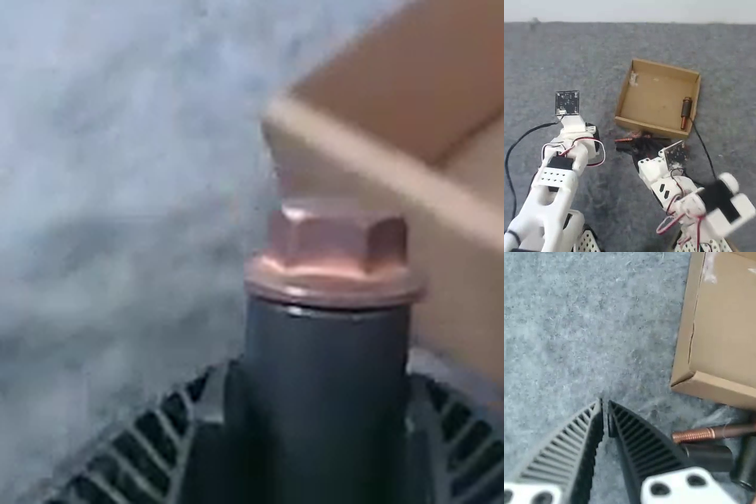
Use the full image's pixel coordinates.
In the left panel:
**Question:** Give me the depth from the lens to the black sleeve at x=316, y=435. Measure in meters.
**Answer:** approximately 0.115 meters

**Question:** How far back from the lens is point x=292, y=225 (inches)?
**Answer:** approximately 4.5 inches

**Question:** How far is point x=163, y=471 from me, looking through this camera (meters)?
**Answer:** approximately 0.105 meters

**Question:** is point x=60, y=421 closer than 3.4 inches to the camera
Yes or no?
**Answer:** no

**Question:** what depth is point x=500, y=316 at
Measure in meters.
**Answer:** approximately 0.156 meters

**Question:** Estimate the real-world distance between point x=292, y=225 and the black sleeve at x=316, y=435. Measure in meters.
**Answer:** approximately 0.022 meters

